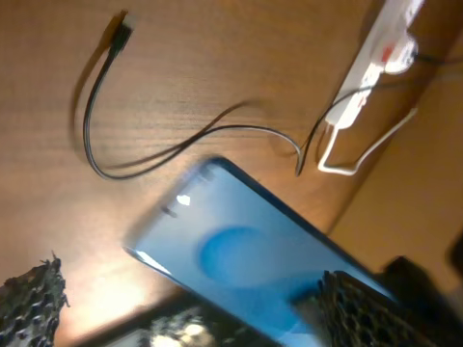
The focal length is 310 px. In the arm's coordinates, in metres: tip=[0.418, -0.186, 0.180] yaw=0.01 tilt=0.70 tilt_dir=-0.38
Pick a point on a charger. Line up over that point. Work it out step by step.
Charger: pixel (120, 40)
Going straight down, the gripper lands at: (26, 78)
Gap right in the picture ≈ 0.070 m
Gap up in the picture ≈ 0.013 m
Picture right, in the arm's axes = (cos(yaw), sin(yaw)) = (cos(0.01), sin(0.01)) = (1.000, 0.010)
Picture up, in the arm's axes = (-sin(yaw), cos(yaw)) = (-0.010, 1.000)
Move = gap right × picture right + gap up × picture up = 0.070 × (1.000, 0.010) + 0.013 × (-0.010, 1.000) = (0.070, 0.014) m
Goal = tip + move = (0.418, -0.186) + (0.070, 0.014) = (0.488, -0.172) m
Length of the move = √(0.070² + 0.014²) = 0.071 m
Lined up already (within 0.02 m)? 0.071 ≥ 0.02, so no
